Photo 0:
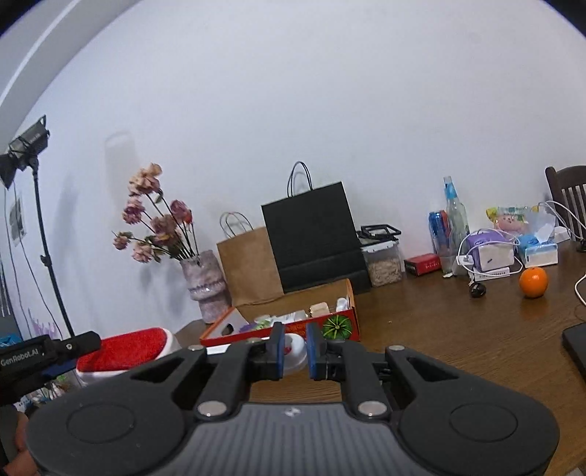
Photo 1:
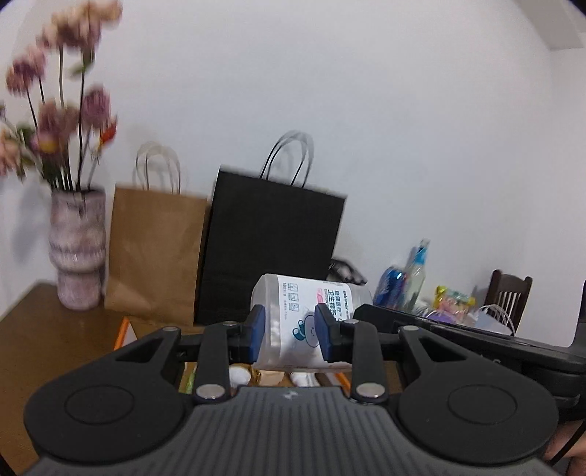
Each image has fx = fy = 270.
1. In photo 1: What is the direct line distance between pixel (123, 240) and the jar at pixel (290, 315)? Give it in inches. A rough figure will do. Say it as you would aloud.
nineteen inches
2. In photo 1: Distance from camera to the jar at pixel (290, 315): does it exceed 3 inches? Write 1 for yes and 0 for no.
1
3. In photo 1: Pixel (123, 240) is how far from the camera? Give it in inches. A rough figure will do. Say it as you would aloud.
nineteen inches
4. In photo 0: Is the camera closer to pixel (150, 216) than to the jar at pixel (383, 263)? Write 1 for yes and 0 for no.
0
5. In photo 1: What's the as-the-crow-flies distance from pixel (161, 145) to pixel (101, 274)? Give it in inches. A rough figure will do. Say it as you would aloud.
twelve inches
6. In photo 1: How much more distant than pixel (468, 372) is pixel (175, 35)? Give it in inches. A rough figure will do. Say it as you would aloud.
fifteen inches
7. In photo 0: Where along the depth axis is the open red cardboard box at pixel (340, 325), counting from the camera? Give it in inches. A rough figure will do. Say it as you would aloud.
nineteen inches
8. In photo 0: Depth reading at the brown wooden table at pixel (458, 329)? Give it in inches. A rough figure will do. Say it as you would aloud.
sixteen inches
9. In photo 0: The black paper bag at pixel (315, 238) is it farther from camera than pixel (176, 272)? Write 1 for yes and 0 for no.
0
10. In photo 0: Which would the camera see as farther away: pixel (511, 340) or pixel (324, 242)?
pixel (324, 242)
